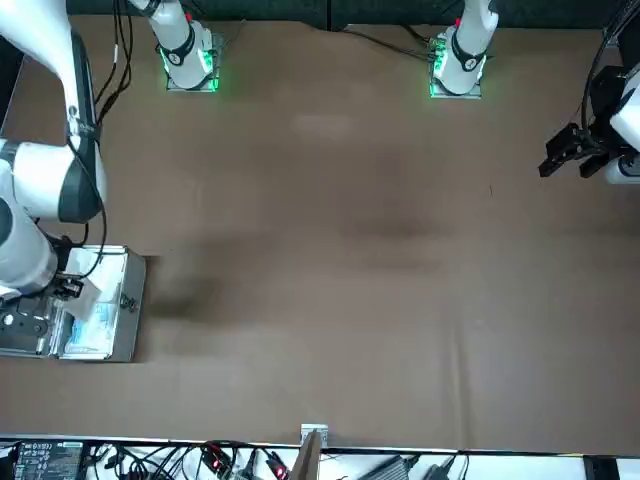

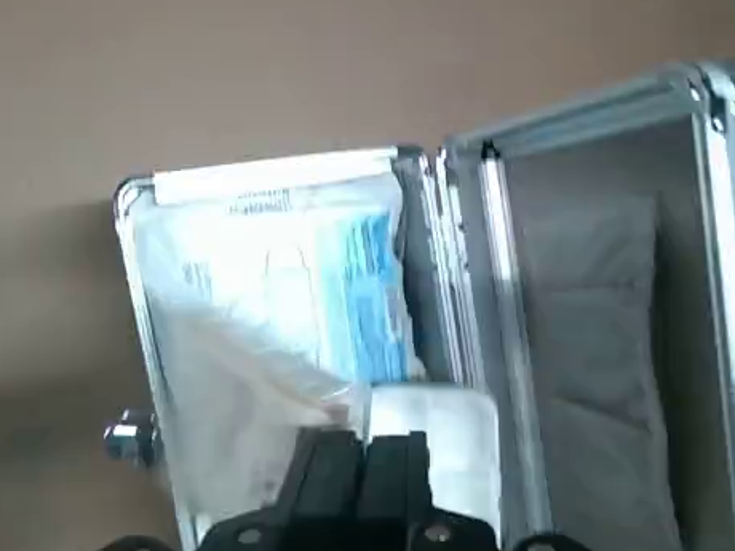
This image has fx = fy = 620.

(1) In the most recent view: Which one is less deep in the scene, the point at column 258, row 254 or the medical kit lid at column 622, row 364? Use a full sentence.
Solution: Of the two, the point at column 258, row 254 and the medical kit lid at column 622, row 364, the one nearest the camera is the medical kit lid at column 622, row 364.
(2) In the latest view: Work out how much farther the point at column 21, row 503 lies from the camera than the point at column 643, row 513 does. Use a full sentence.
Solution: The point at column 21, row 503 sits deeper in the scene than the point at column 643, row 513, by 9.7 cm.
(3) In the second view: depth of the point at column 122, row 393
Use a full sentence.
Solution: The estimated depth of the point at column 122, row 393 from the camera is 39.5 cm.
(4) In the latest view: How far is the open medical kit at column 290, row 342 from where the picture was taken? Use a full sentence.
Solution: Measured from the camera, the open medical kit at column 290, row 342 is 33.6 cm away.
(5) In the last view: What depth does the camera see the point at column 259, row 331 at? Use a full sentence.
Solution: From where the picture was taken, the point at column 259, row 331 is about 33.1 cm away.
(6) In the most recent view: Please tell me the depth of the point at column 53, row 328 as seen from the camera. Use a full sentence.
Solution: The point at column 53, row 328 has a depth from the camera of 38.1 cm.
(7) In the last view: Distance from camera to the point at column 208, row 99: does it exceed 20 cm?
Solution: yes
